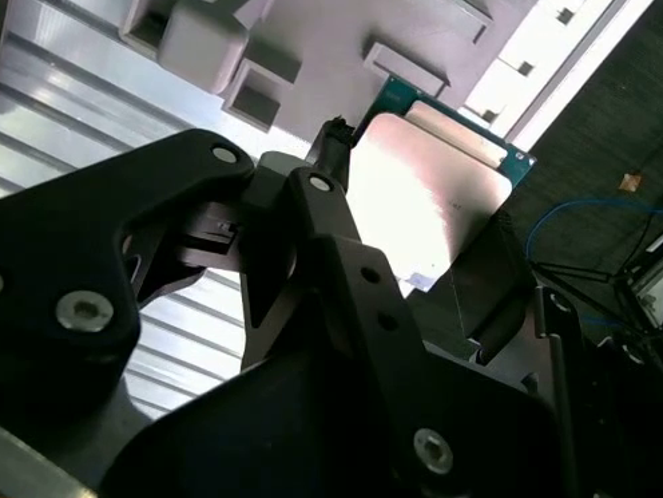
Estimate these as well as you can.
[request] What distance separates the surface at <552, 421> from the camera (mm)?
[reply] 83 millimetres.
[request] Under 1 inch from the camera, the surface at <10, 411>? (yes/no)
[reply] No.
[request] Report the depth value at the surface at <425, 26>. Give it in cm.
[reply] 32.6 centimetres.
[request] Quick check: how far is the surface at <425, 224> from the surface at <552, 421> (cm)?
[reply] 8.1 centimetres.
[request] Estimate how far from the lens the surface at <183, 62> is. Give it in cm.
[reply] 21.4 centimetres.
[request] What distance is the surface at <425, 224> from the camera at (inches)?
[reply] 6.1 inches.
